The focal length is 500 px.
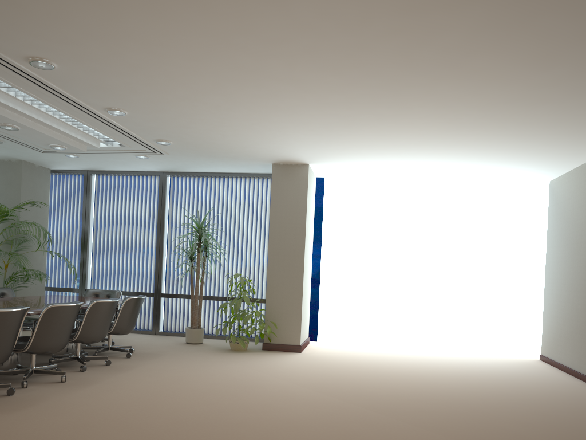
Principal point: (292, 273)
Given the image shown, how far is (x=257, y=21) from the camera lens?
11.6ft

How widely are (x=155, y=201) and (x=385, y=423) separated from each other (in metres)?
6.69

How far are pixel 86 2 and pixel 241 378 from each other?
13.4 feet

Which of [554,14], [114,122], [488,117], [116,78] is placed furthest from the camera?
[114,122]

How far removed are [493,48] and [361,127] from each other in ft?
7.50

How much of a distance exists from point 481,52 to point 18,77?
4176 mm

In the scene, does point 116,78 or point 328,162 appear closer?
point 116,78

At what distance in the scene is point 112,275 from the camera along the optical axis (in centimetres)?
966

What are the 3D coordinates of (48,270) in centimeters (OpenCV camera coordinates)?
(-480, -6, 991)

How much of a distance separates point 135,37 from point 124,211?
20.2 ft

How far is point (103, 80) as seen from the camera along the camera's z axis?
4.84 m

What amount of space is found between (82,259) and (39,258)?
0.76 metres

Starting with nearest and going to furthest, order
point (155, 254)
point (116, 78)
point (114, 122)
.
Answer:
point (116, 78) < point (114, 122) < point (155, 254)

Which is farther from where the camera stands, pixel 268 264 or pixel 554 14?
pixel 268 264

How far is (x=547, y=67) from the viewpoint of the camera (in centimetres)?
408

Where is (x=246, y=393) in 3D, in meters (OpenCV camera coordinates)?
(-0.48, 1.25, 5.30)

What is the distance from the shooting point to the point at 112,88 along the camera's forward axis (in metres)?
5.05

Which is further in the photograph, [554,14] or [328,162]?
[328,162]

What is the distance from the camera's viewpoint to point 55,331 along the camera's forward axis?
524 cm

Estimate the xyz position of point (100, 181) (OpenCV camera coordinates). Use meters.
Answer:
(-3.71, -1.77, 9.71)

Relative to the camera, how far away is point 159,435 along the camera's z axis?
3852 mm

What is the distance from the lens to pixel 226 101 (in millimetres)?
5267

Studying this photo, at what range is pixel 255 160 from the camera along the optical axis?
26.3 ft
